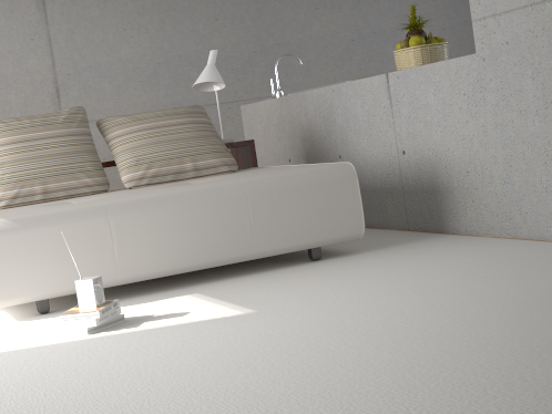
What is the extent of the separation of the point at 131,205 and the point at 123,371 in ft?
5.70

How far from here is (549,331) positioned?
3239 mm

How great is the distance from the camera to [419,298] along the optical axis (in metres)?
4.07

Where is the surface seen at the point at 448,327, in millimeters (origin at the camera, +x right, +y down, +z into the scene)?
(591, 415, 3483)

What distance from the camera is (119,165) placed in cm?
634

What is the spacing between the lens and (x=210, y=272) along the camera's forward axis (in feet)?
18.6

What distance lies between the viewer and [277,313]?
4132mm

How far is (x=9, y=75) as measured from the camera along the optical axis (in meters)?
8.64

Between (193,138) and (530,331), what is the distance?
3.61 meters

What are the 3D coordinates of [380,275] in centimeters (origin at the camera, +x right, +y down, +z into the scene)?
(50, 33, 478)

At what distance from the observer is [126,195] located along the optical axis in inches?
215

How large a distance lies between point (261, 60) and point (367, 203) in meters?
3.25

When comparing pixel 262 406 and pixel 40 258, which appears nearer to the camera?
pixel 262 406

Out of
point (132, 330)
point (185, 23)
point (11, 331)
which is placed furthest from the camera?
point (185, 23)

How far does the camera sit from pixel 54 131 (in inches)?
248

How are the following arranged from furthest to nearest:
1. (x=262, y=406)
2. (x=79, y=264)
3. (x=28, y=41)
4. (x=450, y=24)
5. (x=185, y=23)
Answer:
1. (x=450, y=24)
2. (x=185, y=23)
3. (x=28, y=41)
4. (x=79, y=264)
5. (x=262, y=406)

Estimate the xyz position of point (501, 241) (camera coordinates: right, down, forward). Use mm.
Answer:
(1182, 183, 5341)

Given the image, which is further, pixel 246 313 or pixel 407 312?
pixel 246 313

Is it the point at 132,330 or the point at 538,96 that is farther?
the point at 538,96

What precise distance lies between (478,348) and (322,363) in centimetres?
48

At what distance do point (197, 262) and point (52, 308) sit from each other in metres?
0.81

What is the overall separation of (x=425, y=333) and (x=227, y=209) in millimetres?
2016

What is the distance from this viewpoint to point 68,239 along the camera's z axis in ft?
16.1
